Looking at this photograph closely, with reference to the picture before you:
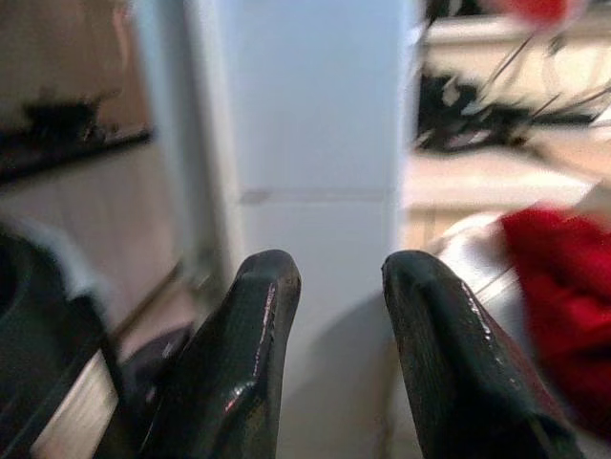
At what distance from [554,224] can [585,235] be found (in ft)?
0.06

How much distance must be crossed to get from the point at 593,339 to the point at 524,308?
0.141 ft

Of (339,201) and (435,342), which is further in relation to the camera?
(339,201)

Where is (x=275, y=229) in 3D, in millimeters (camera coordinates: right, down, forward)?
(-28, -2, 311)

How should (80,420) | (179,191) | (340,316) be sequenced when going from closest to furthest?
(80,420)
(179,191)
(340,316)

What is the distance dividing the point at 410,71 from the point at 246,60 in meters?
0.11

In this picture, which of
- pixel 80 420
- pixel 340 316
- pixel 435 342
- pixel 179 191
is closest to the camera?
pixel 435 342

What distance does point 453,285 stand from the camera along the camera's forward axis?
7.6 centimetres

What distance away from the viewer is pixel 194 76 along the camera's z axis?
25.5 centimetres

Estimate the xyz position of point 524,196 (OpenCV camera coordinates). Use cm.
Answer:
(29.1, -4.9, 51.8)

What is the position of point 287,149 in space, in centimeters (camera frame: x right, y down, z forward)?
(-1.6, -6.1, 28.2)

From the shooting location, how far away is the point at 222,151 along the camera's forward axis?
27.9cm

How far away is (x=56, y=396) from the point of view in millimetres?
217

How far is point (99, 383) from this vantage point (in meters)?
0.26

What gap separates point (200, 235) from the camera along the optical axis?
12.15 inches

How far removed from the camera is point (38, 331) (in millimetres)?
210

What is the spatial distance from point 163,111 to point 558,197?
1.642 feet

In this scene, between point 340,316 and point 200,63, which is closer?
point 200,63

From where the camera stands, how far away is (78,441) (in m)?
0.23

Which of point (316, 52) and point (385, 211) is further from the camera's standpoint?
point (385, 211)

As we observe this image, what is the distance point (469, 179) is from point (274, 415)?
0.52m

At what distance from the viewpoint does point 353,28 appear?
0.25m

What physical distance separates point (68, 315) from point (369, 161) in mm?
224
